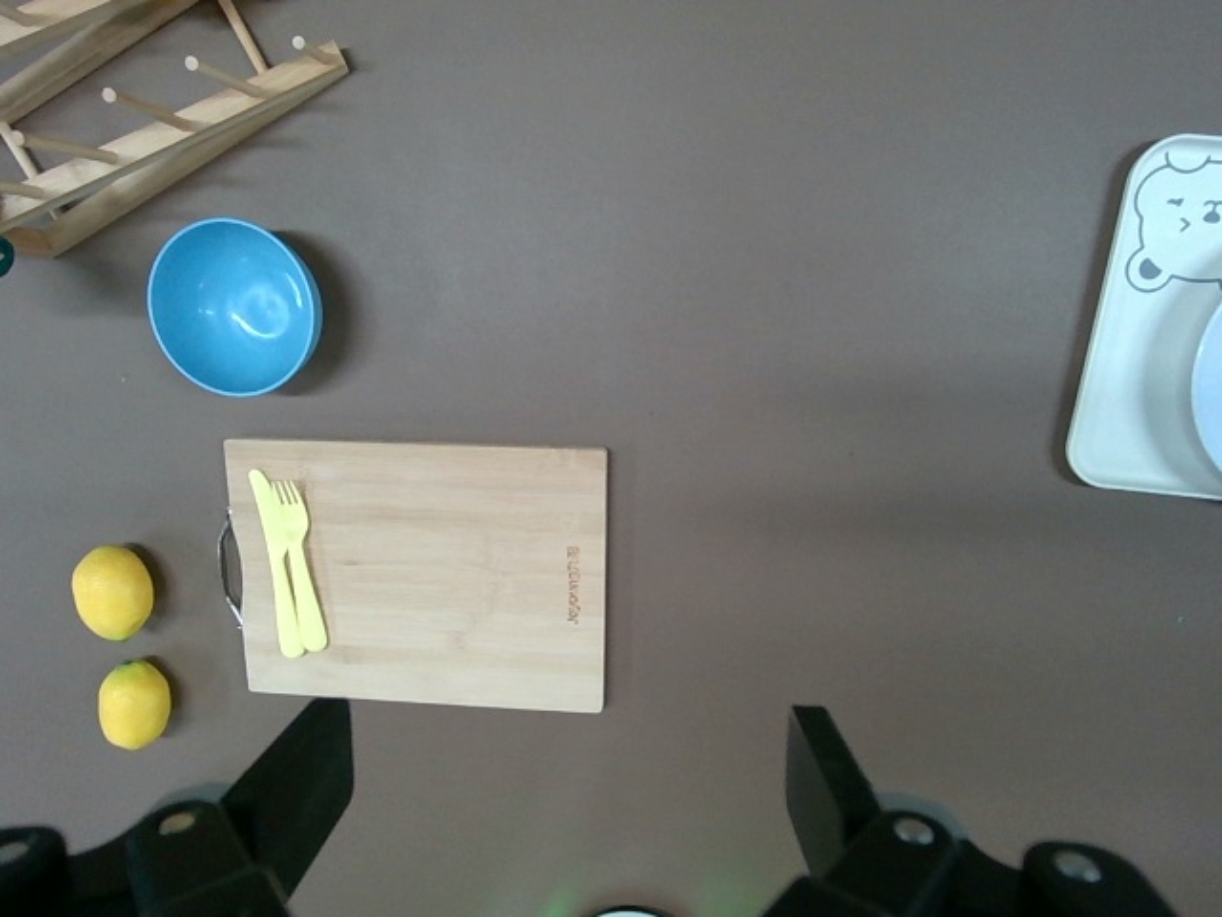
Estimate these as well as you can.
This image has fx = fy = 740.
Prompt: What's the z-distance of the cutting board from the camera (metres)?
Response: ~0.642m

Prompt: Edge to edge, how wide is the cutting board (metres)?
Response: ~0.327m

